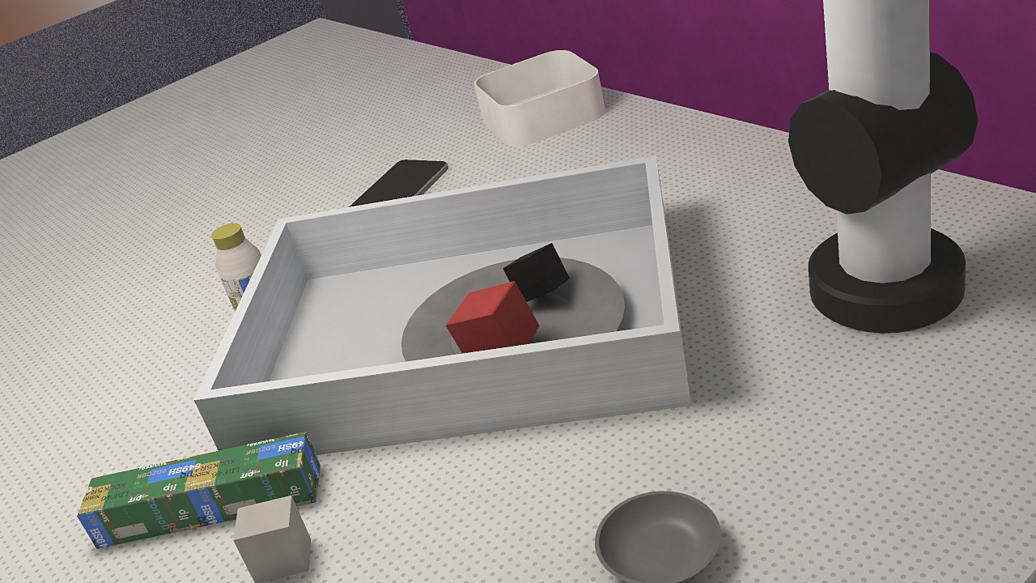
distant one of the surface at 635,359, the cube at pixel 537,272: the cube at pixel 537,272
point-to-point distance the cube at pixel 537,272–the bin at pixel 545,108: 15 inches
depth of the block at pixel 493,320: 36 inches
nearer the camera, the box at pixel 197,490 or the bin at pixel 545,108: the box
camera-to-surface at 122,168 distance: 61 inches
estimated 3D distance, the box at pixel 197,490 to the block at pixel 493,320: 11 inches
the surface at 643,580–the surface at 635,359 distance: 7 inches
